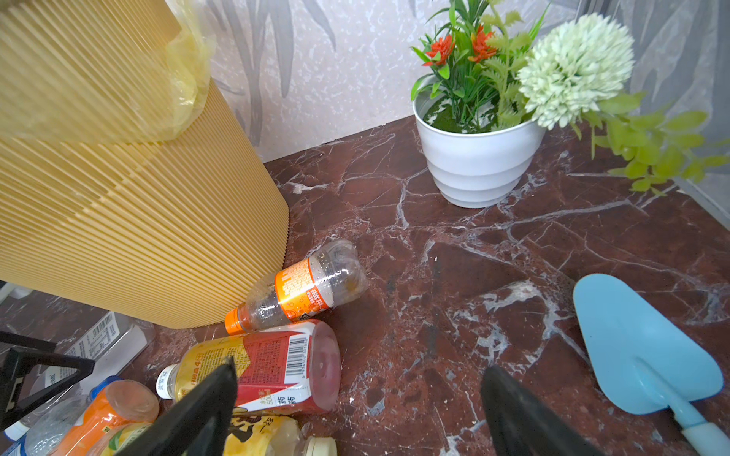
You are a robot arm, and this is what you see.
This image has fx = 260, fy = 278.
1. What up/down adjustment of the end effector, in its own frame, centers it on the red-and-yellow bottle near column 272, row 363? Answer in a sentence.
The up/down offset of the red-and-yellow bottle near column 272, row 363 from the tool axis, in the tool frame, is 99 mm down.
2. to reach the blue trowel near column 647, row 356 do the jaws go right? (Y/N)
Y
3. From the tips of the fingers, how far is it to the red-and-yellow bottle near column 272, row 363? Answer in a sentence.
The gap between the jaw tips and the red-and-yellow bottle near column 272, row 363 is about 144 mm.
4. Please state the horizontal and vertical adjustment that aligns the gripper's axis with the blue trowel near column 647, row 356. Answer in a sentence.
The sideways and vertical offset from the gripper's axis to the blue trowel near column 647, row 356 is 219 mm right and 76 mm down.
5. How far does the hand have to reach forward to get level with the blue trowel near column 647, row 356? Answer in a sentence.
Projected onto the approach axis, the distance from the fingertips to the blue trowel near column 647, row 356 comes to 67 mm.
